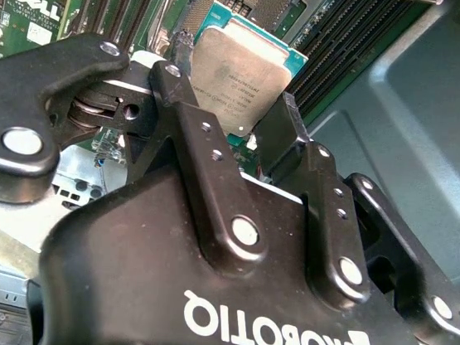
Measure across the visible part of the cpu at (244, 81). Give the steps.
True size ≈ 3.9 cm
Opposite edges: (193, 49), (274, 99)
Apparent size = sqrt((274 - 193)^2 + (99 - 49)^2) = 95 px
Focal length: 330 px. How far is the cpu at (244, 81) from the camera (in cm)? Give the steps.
Distance from the camera = focal length * true size / apparent size = 330 * 3.9 / 95 = 13.5 cm
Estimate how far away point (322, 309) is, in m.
0.065
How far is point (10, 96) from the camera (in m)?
0.064
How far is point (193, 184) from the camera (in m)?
0.068
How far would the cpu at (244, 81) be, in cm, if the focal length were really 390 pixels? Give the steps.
Distance from the camera = focal length * true size / apparent size = 390 * 3.9 / 95 = 16.0 cm
